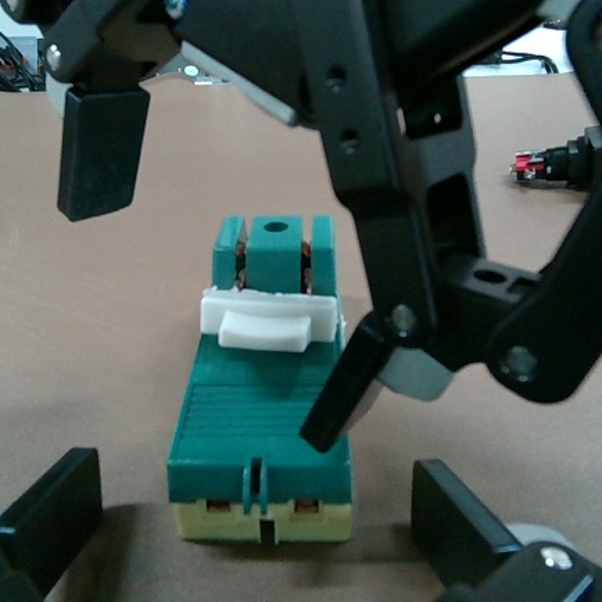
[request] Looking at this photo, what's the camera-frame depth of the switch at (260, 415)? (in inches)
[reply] 5.2
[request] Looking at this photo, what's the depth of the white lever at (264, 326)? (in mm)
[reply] 141
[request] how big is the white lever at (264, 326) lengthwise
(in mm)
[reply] 37
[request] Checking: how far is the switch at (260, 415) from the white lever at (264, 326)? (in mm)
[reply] 23
